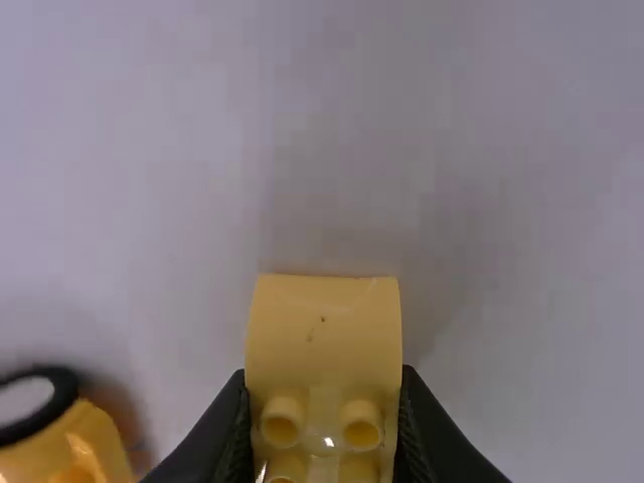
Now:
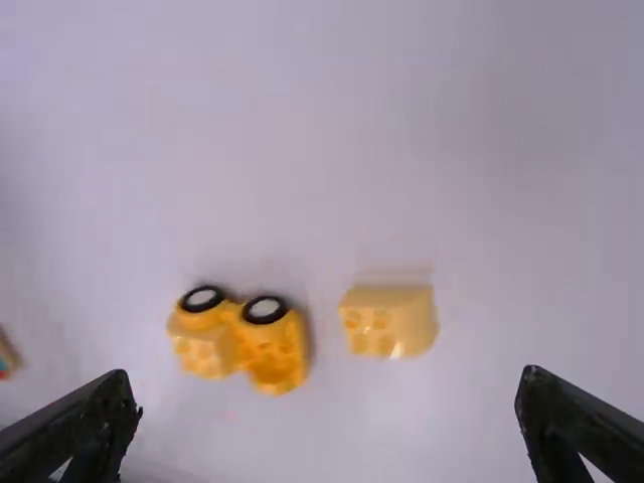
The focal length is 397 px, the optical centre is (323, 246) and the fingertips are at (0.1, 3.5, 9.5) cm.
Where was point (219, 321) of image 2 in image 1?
out of view
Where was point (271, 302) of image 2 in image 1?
[38, 384]
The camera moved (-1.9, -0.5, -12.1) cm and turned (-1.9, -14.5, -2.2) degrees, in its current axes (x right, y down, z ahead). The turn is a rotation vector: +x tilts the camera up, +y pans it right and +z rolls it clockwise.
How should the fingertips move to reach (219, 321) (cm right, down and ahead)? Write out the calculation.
In image 1: out of view, so can't triangulate
Depth by eye ≈ 25.0 cm
Right of the camera = (x - centre x) * depth / focal length = (219 - 323) * 25.0 / 397 = -6.5 cm
Down from the camera = (y - centre y) * depth / focal length = (321 - 246) * 25.0 / 397 = 4.7 cm
Offset = (right, down, depth) - fingertips = (-6.5, 4.7, 25.0) - (0.1, 3.5, 9.5) = (-6.6, 1.2, 15.5) cm
Is that point where the fingertips would close? no
